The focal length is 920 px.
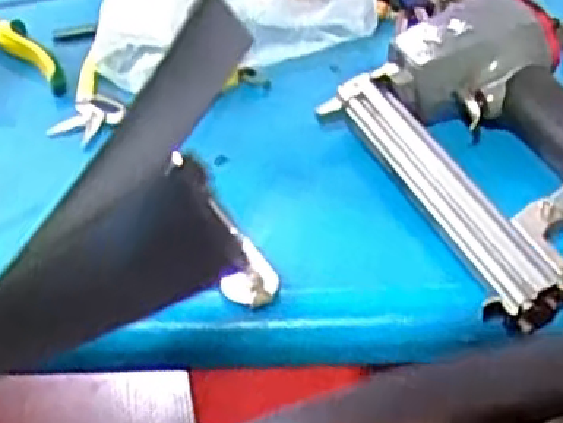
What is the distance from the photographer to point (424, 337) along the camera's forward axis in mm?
499

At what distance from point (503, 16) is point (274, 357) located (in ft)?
0.93

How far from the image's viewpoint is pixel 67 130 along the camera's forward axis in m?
0.64

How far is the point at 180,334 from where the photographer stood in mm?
507

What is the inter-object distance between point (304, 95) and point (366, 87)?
80 millimetres

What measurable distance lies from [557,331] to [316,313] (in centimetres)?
13.5

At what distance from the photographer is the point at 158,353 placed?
0.51 metres

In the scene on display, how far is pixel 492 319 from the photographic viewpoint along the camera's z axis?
0.49 metres

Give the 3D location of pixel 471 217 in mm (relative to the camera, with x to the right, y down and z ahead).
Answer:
(106, 3, 508)

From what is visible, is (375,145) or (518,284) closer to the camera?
(518,284)

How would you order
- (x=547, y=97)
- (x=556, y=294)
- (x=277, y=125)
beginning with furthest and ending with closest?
(x=277, y=125) > (x=547, y=97) > (x=556, y=294)

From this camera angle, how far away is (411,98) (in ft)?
2.02

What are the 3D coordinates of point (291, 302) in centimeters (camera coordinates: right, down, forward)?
(0.6, 5.0, 50.8)

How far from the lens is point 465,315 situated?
492 mm

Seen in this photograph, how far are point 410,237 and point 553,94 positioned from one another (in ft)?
0.45

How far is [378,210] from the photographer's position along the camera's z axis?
57.5cm

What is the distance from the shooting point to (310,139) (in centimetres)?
62.6

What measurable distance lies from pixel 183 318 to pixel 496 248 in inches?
6.85

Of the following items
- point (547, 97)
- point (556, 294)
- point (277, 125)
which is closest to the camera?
point (556, 294)

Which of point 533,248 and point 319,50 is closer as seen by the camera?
point 533,248

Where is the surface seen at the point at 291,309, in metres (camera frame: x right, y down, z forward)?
(0.006, 0.054, 0.506)
